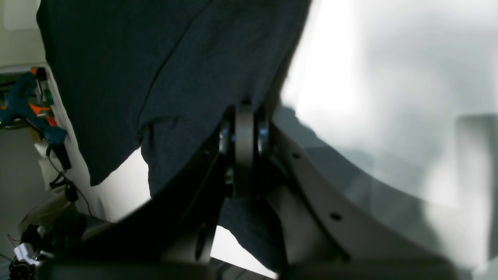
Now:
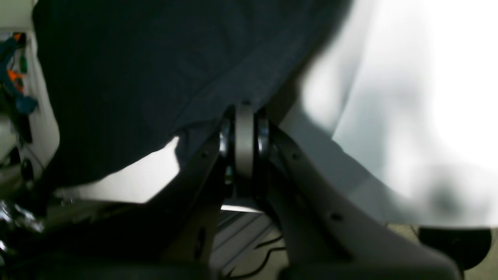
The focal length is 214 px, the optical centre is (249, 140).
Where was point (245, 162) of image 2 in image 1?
moved
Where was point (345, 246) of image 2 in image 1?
on the gripper
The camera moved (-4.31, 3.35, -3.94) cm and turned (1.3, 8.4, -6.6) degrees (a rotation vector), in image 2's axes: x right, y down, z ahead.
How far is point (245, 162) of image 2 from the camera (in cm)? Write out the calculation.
In image 1: it moved, so can't triangulate
Estimated depth ≈ 9.4 cm
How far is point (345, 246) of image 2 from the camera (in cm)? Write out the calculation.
In image 1: it moves with the camera, so can't triangulate
Estimated depth ≈ 5.0 cm
